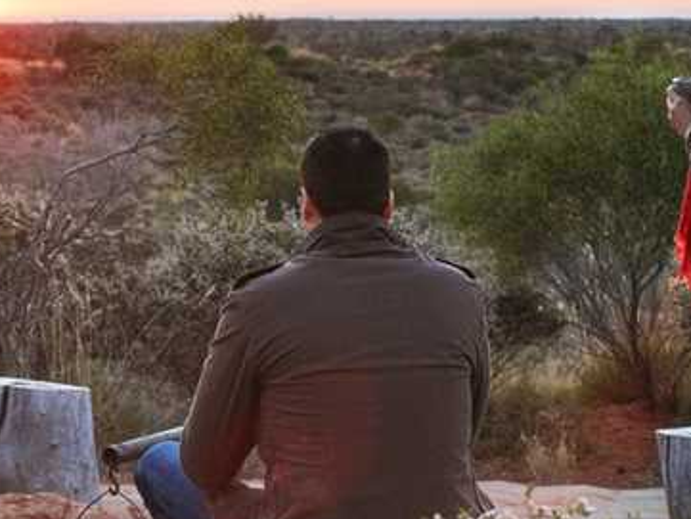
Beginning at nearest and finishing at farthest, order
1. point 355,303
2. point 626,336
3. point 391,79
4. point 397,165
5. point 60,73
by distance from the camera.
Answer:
point 355,303, point 626,336, point 397,165, point 60,73, point 391,79

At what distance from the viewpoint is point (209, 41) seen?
29.5 feet

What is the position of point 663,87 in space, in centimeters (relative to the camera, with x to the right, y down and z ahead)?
(184, -100, 1013)

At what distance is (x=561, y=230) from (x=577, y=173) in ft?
1.29

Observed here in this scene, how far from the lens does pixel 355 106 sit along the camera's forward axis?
116ft

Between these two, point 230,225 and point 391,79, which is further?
point 391,79

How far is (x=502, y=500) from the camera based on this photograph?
7.06 metres

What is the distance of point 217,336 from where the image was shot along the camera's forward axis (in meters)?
3.45

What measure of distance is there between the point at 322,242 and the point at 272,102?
5656 mm

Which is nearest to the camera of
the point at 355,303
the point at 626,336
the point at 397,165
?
the point at 355,303

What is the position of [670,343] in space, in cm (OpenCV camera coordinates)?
(189, 49, 1020)

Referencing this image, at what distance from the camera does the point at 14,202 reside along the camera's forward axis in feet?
29.8

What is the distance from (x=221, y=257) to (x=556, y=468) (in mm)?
2264

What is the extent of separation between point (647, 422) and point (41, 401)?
4.61 m

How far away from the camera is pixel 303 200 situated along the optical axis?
3586 millimetres

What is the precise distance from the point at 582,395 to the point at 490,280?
40.8 inches

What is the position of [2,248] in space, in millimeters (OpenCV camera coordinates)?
(-1808, -60, 8845)

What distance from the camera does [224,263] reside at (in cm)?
950

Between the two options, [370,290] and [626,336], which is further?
[626,336]

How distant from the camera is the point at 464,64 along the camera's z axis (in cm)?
4156

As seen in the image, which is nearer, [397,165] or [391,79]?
[397,165]

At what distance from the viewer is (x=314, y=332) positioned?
333 centimetres

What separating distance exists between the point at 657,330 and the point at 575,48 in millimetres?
38145
